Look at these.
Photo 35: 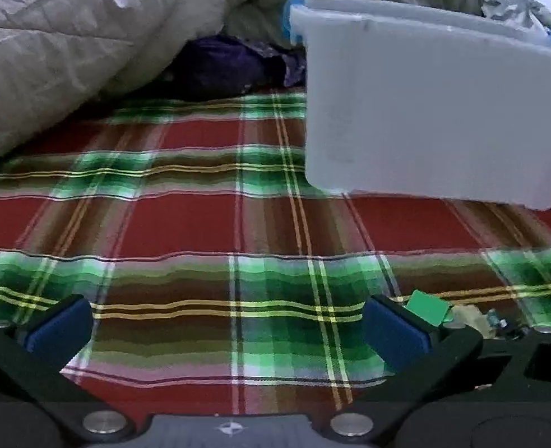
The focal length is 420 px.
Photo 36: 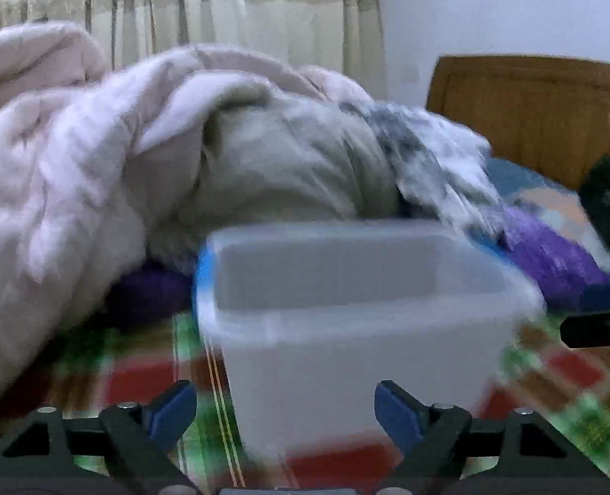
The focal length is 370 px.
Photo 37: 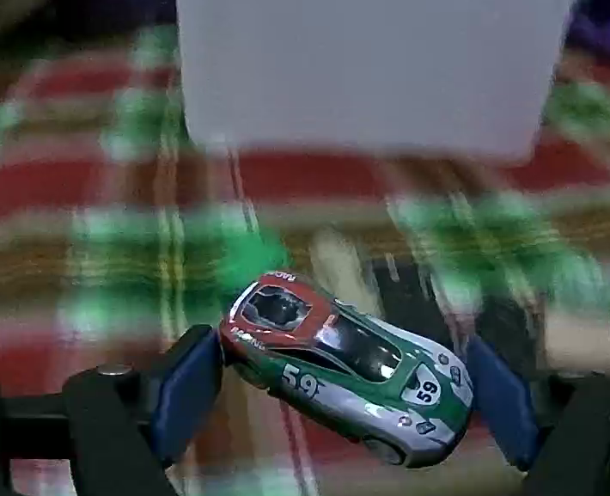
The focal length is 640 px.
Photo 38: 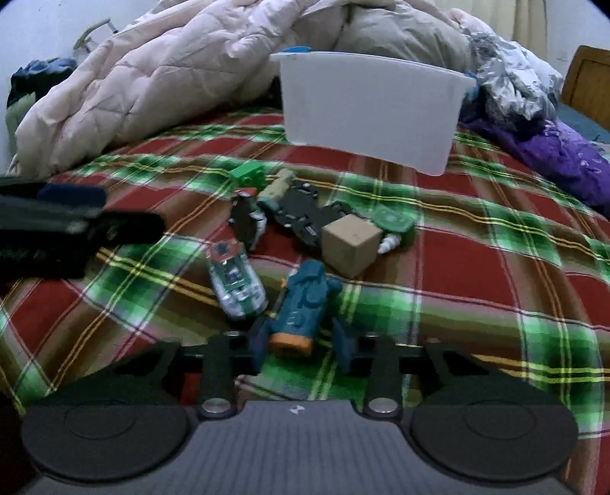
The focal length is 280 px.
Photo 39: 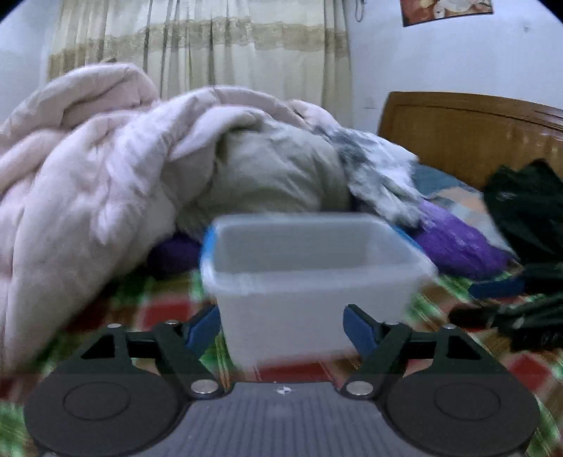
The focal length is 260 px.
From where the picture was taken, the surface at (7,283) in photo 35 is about 22.8 cm away.
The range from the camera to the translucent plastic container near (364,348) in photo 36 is 23.0 cm.
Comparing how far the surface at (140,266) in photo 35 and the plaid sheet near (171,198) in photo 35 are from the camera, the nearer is the surface at (140,266) in photo 35.
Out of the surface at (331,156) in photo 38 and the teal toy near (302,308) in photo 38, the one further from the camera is the surface at (331,156) in photo 38.
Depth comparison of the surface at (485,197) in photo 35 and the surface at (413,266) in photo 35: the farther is the surface at (485,197) in photo 35.
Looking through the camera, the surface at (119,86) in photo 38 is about 42.6 cm away.
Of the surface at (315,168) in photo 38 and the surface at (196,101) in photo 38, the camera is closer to the surface at (315,168) in photo 38.
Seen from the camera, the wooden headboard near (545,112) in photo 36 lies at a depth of 104.4 cm.
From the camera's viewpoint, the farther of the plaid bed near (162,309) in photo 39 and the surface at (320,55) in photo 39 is the surface at (320,55) in photo 39.
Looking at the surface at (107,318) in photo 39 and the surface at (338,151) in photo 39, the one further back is the surface at (338,151) in photo 39.
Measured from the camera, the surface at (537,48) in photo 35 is 23.5 cm away.
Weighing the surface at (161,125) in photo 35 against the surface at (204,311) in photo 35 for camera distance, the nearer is the surface at (204,311) in photo 35.
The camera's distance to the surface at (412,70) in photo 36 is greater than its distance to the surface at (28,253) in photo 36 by 155.8 cm.
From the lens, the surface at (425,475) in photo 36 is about 6.0 cm away.
